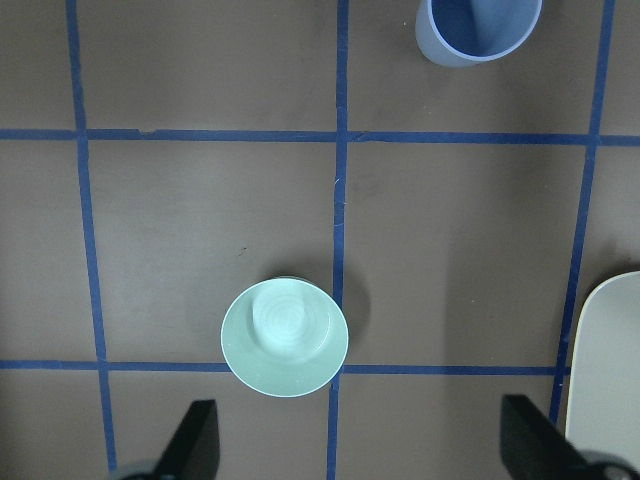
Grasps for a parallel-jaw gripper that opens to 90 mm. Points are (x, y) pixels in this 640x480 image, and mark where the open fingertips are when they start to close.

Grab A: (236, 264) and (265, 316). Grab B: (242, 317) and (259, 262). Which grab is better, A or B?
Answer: A

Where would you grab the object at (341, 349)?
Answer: [[323, 334], [355, 340]]

